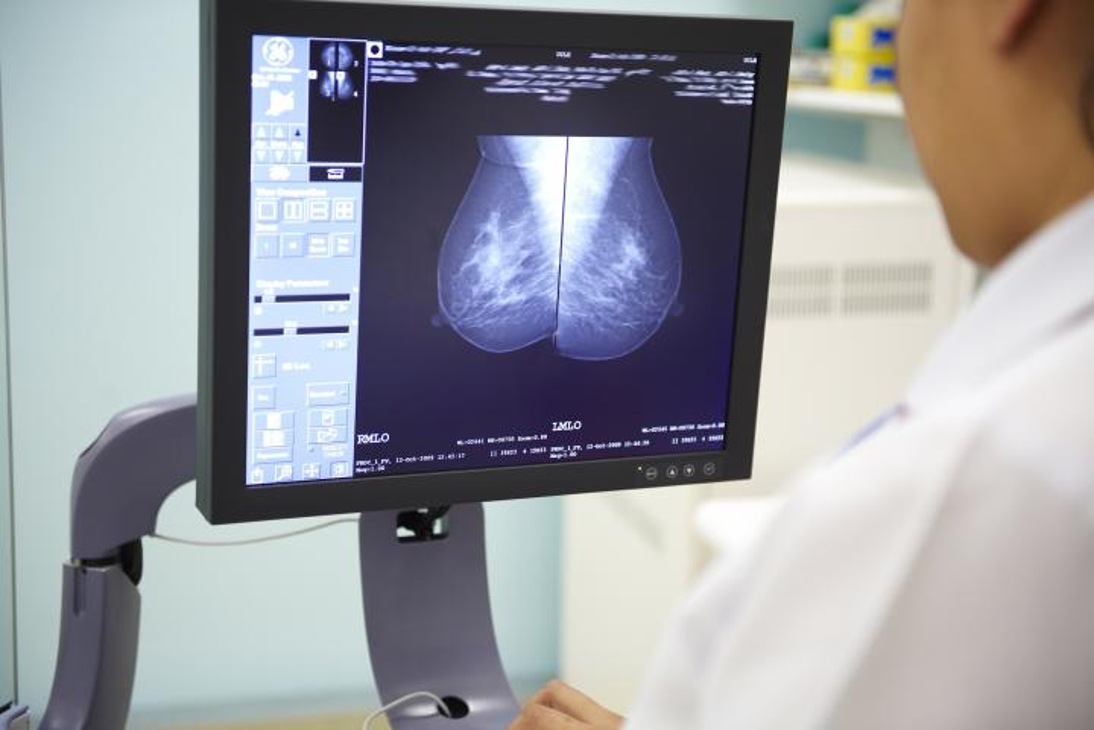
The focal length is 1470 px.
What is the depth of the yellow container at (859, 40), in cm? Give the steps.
Edges: (829, 34), (895, 40)
Physical span ~ 10.4 cm
Span in pixels = sqrt((895 - 829)**2 + (40 - 34)**2) = 66 px
Distance from the camera = focal length * physical span / span in pixels = 1470 * 10.4 / 66 = 231.6 cm
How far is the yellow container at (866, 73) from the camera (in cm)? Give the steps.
Edges: (829, 71), (896, 77)
Physical span ~ 10.5 cm
Span in pixels = sqrt((896 - 829)**2 + (77 - 71)**2) = 67 px
Distance from the camera = focal length * physical span / span in pixels = 1470 * 10.5 / 67 = 230.4 cm
